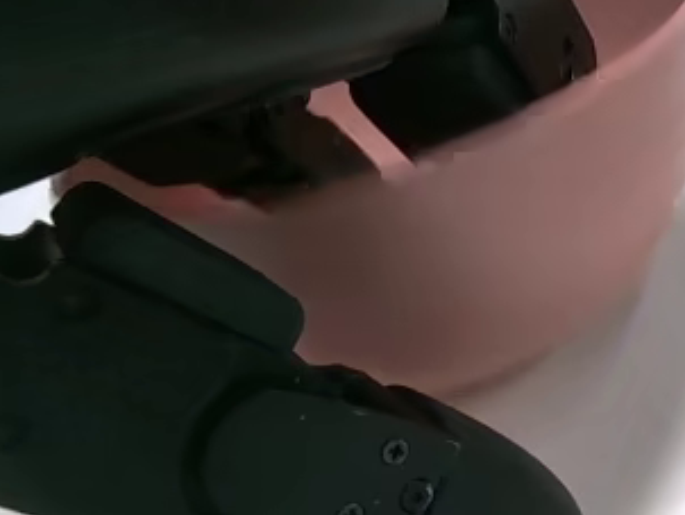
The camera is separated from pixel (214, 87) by 72 millimeters.
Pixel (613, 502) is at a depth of 137 millimeters.
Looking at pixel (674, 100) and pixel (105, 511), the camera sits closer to pixel (105, 511).
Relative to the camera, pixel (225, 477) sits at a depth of 91 millimeters.
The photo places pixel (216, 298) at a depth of 92 millimeters.
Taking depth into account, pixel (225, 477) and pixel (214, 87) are 40 millimeters apart.
